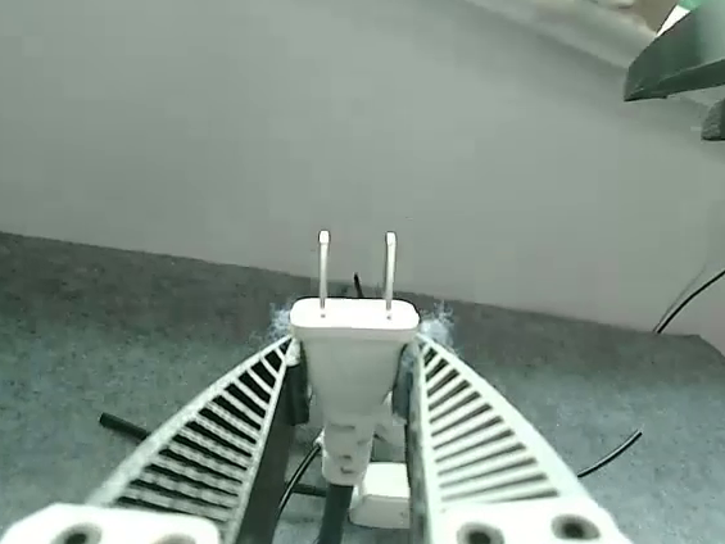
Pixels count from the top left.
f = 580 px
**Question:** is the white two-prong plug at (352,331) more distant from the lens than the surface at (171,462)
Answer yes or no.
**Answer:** Yes.

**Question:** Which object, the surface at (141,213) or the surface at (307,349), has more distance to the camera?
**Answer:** The surface at (141,213) sits farther back.

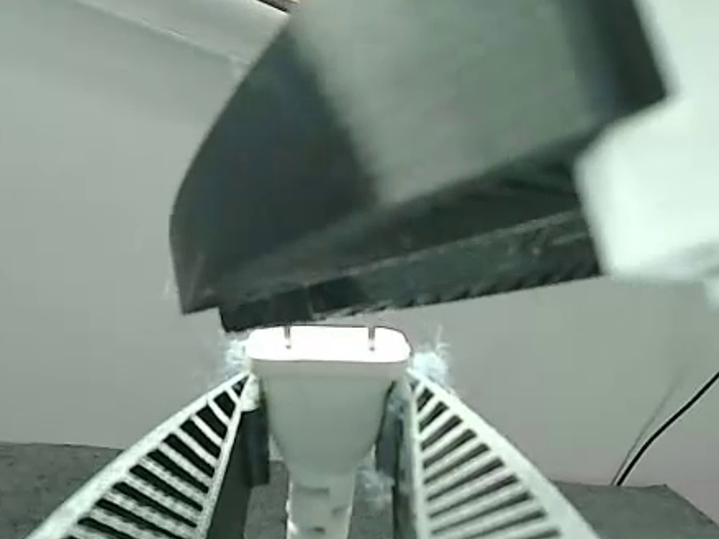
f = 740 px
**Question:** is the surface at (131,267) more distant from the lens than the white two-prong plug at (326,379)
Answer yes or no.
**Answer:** Yes.

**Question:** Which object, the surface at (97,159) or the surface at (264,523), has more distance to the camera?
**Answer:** The surface at (264,523) sits farther back.

